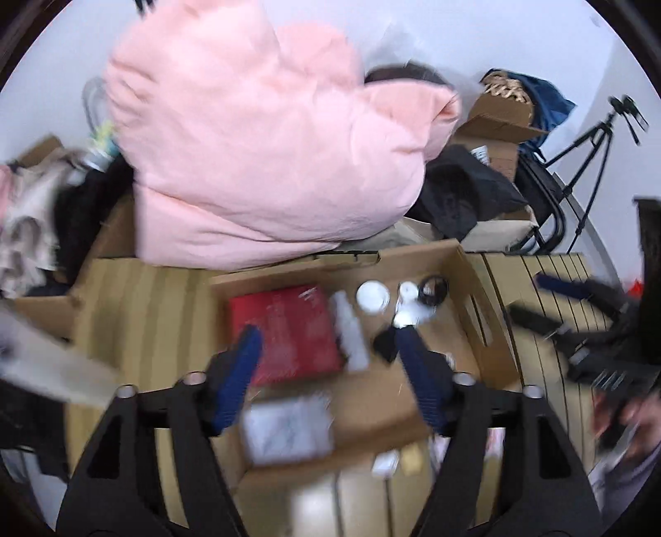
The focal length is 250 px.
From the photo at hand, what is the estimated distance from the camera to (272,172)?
22.7 centimetres

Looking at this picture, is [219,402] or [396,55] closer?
[219,402]

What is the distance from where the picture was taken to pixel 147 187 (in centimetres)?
22.1

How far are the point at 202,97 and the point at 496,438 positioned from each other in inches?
19.88

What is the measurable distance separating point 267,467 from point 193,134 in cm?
31.6

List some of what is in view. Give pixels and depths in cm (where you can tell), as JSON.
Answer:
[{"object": "slats", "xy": [364, 499]}, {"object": "box", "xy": [467, 289], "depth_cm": 29.3}, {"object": "tube", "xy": [351, 335], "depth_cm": 27.0}, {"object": "red carton", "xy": [288, 330], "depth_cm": 25.6}]

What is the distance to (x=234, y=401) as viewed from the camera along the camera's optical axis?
78 mm

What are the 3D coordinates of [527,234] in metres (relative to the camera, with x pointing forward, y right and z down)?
(0.444, 0.450, -0.066)

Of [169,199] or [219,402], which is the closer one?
[219,402]

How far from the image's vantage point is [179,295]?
30.3cm

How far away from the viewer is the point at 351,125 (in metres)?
0.241

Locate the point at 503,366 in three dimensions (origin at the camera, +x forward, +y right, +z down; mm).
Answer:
(230, 206, 122)

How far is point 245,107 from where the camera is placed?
19.7cm

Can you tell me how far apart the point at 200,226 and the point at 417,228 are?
12.20 inches

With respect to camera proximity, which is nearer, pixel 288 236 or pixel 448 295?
pixel 288 236

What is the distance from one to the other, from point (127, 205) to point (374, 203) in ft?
1.560

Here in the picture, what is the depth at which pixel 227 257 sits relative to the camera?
0.905 ft

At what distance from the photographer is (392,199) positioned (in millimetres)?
281
